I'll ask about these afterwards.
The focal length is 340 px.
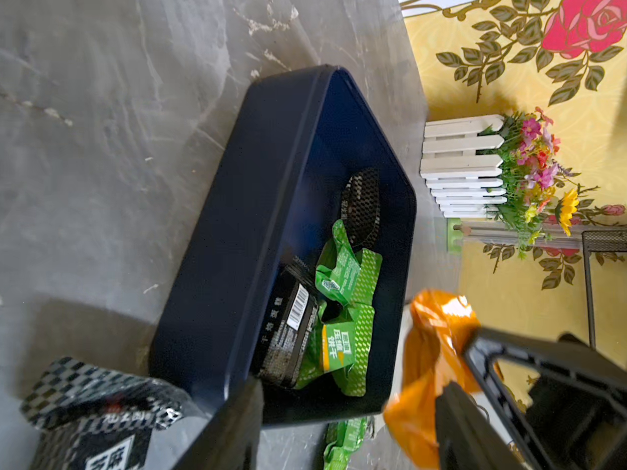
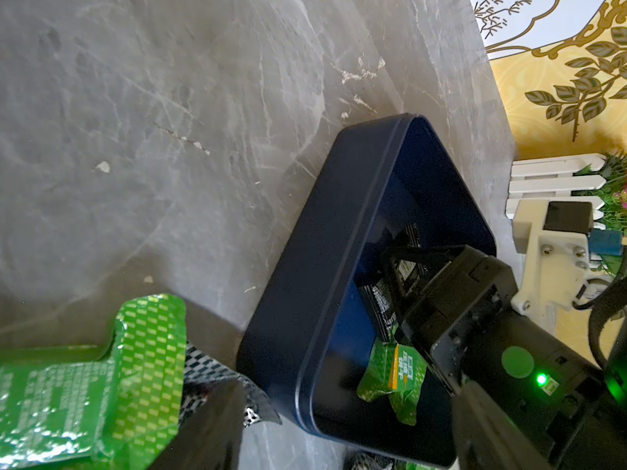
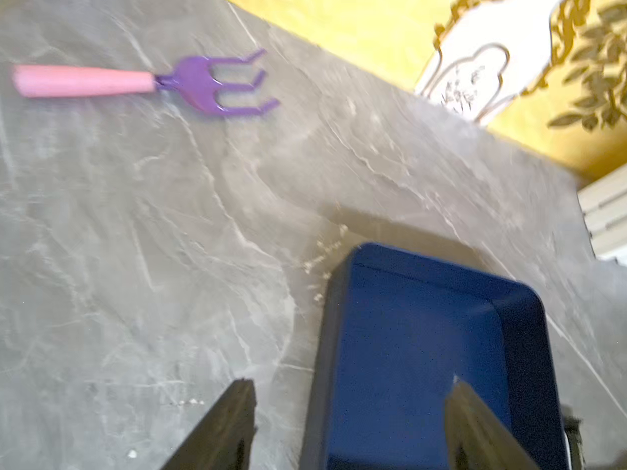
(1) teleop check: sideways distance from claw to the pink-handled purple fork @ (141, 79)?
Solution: Left: 0.190 metres.
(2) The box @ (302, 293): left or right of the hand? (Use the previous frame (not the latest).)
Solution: Left.
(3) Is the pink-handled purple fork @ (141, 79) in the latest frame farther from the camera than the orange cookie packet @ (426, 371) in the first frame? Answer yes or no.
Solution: Yes.
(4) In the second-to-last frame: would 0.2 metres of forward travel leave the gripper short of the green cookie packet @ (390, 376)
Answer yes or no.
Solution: No.
